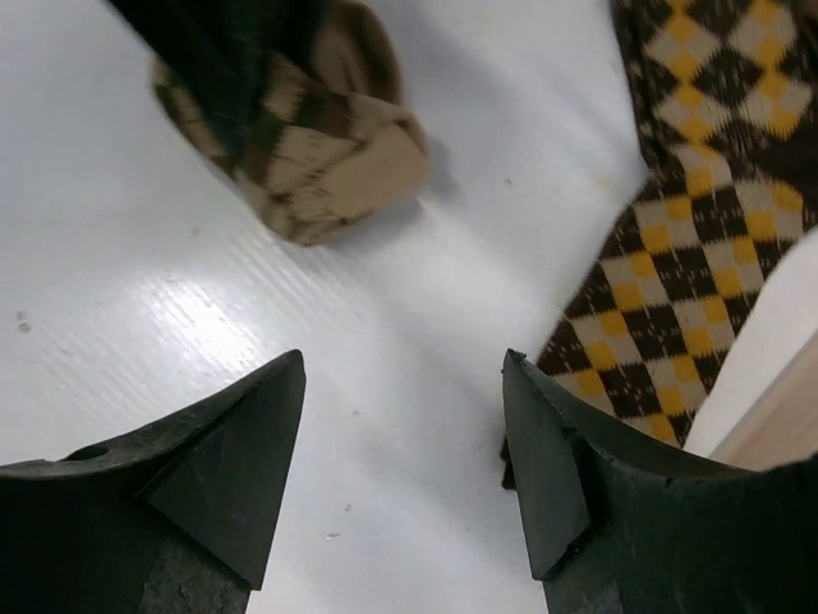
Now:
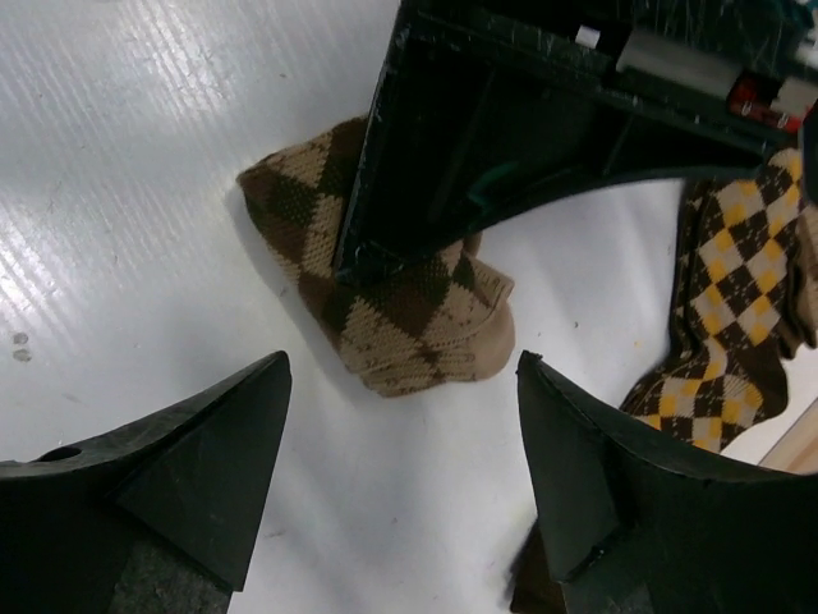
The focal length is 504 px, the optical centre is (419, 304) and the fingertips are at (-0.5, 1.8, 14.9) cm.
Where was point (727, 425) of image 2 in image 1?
[762, 243]
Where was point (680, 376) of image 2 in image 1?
[653, 200]
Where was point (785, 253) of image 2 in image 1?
[786, 8]
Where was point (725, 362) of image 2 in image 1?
[724, 169]
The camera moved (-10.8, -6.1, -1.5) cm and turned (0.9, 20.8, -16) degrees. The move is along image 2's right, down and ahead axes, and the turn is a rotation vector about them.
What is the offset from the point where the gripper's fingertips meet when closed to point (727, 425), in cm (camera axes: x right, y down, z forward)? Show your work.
In image 1: (762, 243)
Lens distortion: small
Corrected for the turn = (762, 243) rotated by (-0.9, -20.8, 16) degrees = (543, 319)
Shift in x = 543 - 727 = -184 px
Pixels from centre = 543 - 419 = 124 px
Depth = (focal length · move right - pixels from centre · move ahead) / shift = (504 · (-10.8) - 124 · (-1.5)) / (-184) = (-5443.2 - (-186)) / (-184) = -5257.2 / (-184) = 28.6 cm
Right of the camera ≈ 17.8 cm
Down from the camera ≈ 6.9 cm
Offset = (right, down, depth) - fingertips = (17.8, 6.9, 28.6) - (-0.5, 1.8, 14.9) = (18.3, 5.1, 13.7) cm
If I closed now, would that point be between the fingertips? no
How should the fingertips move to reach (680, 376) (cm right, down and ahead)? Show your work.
In image 1: (653, 200)
Lens distortion: small
Corrected for the turn = (653, 200) rotated by (-0.9, -20.8, 16) degrees = (473, 256)
Shift in x = 473 - 680 = -207 px
Pixels from centre = 473 - 419 = 54 px
Depth = (focal length · move right - pixels from centre · move ahead) / shift = (504 · (-10.8) - 54 · (-1.5)) / (-207) = (-5443.2 - (-81)) / (-207) = -5362.2 / (-207) = 25.9 cm
Right of the camera = (x - centre x) · depth / focal length = (680 - 419) · 25.9 / 504 = 13.4 cm
Down from the camera = (y - centre y) · depth / focal length = (376 - 304) · 25.9 / 504 = 3.7 cm
Offset = (right, down, depth) - fingertips = (13.4, 3.7, 25.9) - (-0.5, 1.8, 14.9) = (13.9, 1.9, 11.0) cm
If I closed now, would that point be between the fingertips? no
